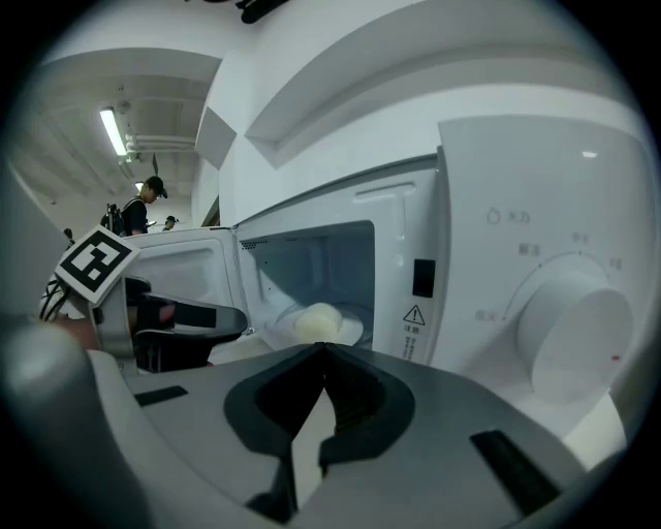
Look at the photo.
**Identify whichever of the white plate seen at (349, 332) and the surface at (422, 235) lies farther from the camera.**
Between the white plate seen at (349, 332) and the surface at (422, 235), the object deeper in the scene is the white plate seen at (349, 332).

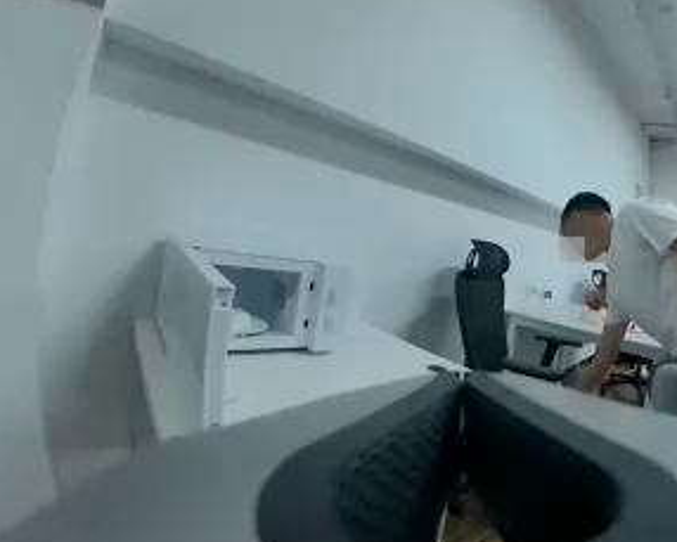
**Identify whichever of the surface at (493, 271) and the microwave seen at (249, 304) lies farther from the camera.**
Between the surface at (493, 271) and the microwave seen at (249, 304), the object deeper in the scene is the surface at (493, 271).

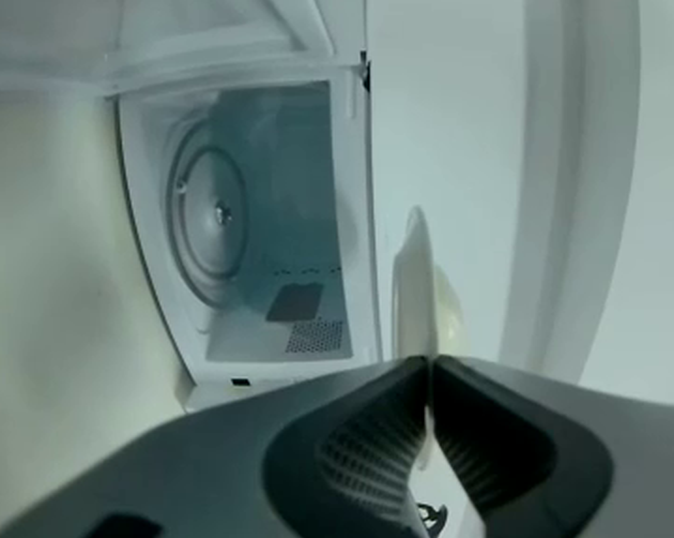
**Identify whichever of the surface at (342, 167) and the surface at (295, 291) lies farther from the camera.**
Between the surface at (342, 167) and the surface at (295, 291), the object deeper in the scene is the surface at (295, 291).

